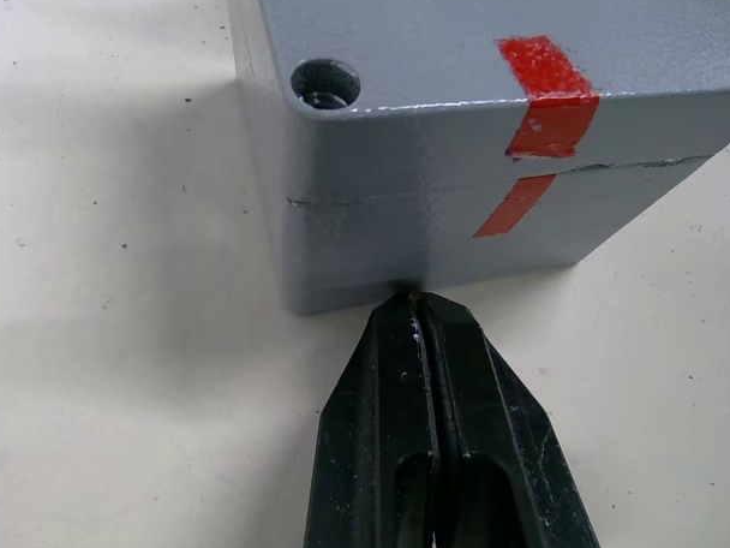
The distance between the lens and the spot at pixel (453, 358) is 7 cm.
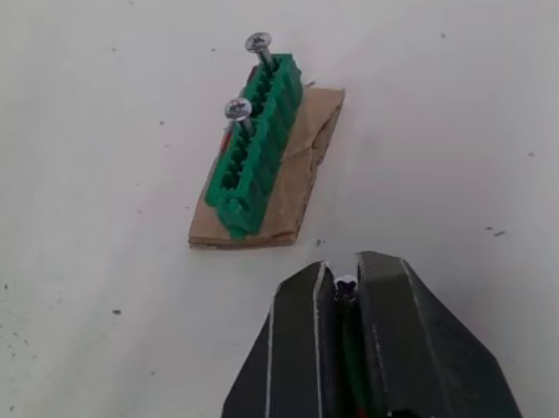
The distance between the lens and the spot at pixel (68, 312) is 13 cm.
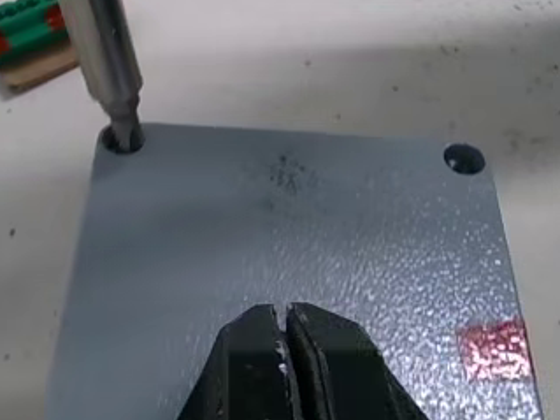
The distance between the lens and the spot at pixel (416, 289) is 11 cm.
